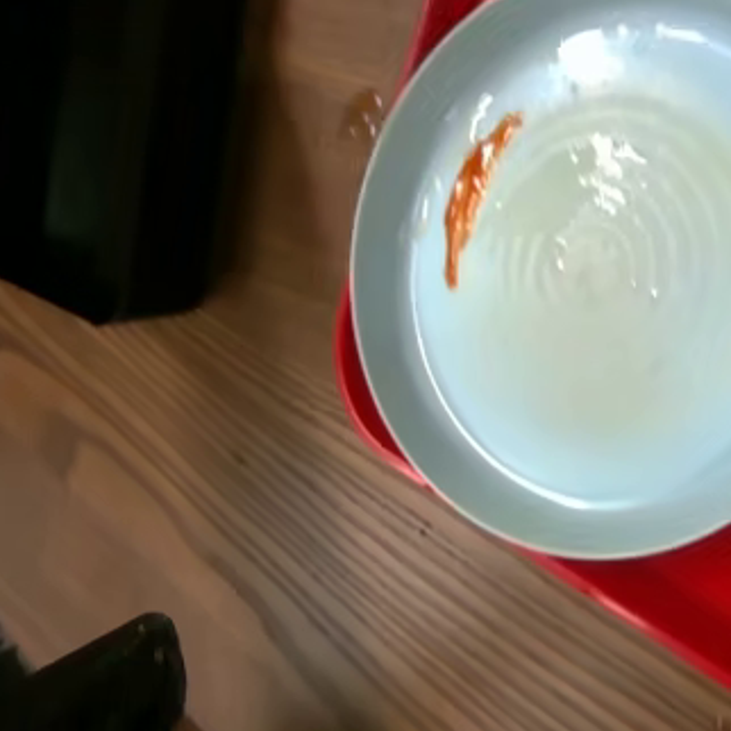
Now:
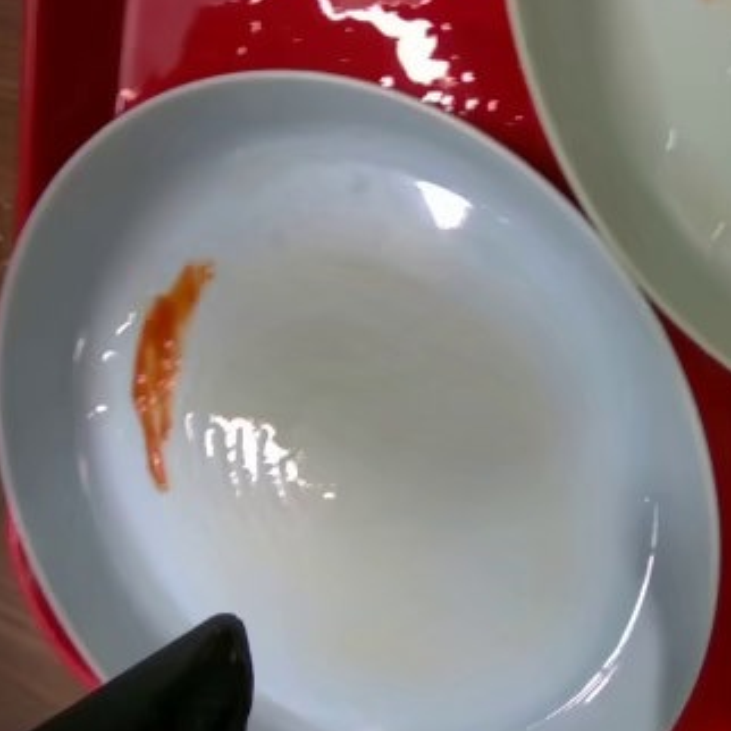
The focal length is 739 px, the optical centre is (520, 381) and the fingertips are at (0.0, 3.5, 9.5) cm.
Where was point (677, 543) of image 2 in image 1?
out of view
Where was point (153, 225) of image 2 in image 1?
[487, 87]
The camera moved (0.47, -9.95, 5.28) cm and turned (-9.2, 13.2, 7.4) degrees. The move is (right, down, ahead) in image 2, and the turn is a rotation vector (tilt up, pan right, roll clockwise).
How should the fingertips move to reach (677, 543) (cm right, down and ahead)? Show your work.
In image 1: out of view, so can't triangulate
Depth ≈ 14.9 cm
Right of the camera = (x − centre x) × depth ÷ focal length = (677 − 520) × 14.9 ÷ 739 = 3.2 cm
Down from the camera = (y − centre y) × depth ÷ focal length = (543 − 381) × 14.9 ÷ 739 = 3.3 cm
Offset = (right, down, depth) − fingertips = (3.2, 3.3, 14.9) − (0.0, 3.5, 9.5) = (3.2, -0.2, 5.4) cm
Between the fingers? no
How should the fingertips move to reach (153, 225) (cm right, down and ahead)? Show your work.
In image 1: (487, 87)
Lens distortion: small
Corrected for the turn = (487, 87) rotated by (9.2, -13.2, -7.4) degrees = (249, -60)
Disparity in y = -60 − 225 = -285 px
Pixels from centre = -60 − 381 = -441 px
Depth = (focal length × move down − pixels from centre × move ahead) ÷ disparity = (739 × (-9.95) − (-441) × 5.28) ÷ (-285) = (-7353.05 − (-2328.48)) ÷ (-285) = -5024.57 ÷ (-285) = 17.6 cm
Right of the camera = (x − centre x) × depth ÷ focal length = (153 − 520) × 17.6 ÷ 739 = -8.7 cm
Down from the camera = (y − centre y) × depth ÷ focal length = (225 − 381) × 17.6 ÷ 739 = -3.7 cm
Offset = (right, down, depth) − fingertips = (-8.7, -3.7, 17.6) − (0.0, 3.5, 9.5) = (-8.7, -7.2, 8.1) cm
Between the fingers? no
